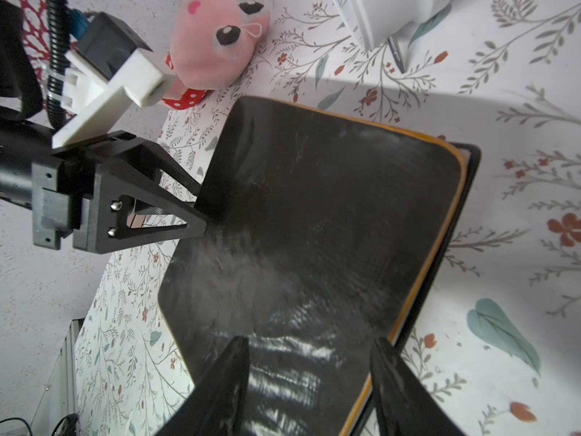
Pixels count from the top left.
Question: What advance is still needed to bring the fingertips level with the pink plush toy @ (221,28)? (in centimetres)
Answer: 26.1

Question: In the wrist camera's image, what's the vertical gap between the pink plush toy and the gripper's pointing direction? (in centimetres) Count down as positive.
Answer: -13.6

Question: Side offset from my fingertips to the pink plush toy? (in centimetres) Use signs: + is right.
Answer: -9.2

